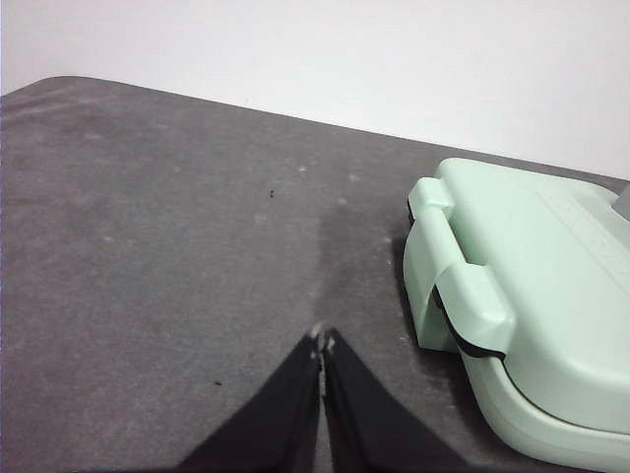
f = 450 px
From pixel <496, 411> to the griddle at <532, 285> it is 6.8 cm.
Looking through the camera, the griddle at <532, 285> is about 23.8 cm away.
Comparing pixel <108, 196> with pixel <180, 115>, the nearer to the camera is pixel <108, 196>.
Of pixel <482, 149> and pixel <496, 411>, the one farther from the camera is pixel <482, 149>.
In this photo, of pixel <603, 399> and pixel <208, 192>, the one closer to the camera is pixel <603, 399>.
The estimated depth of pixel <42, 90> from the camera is 59.7 cm.
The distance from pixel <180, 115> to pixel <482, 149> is 47.1 cm.
